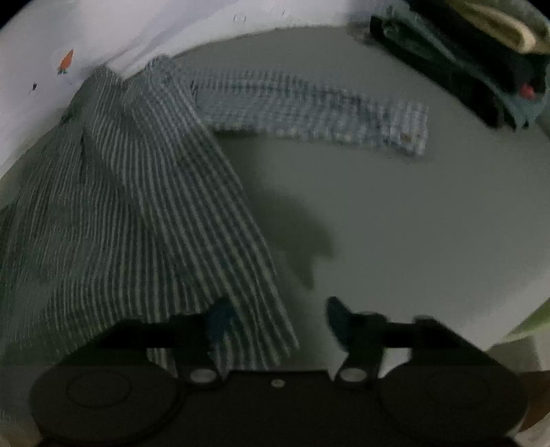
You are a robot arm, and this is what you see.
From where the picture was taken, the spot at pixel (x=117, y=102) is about 350 mm away.
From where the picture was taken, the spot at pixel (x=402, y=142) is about 244 mm away.
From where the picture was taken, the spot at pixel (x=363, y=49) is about 384 mm away.
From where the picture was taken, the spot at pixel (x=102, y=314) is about 190 mm away.
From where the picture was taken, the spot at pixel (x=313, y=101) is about 299 mm away.
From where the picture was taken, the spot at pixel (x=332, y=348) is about 172 mm away.
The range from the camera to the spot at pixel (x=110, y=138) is 292 mm.
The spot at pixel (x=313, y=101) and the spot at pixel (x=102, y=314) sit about 343 mm from each other.
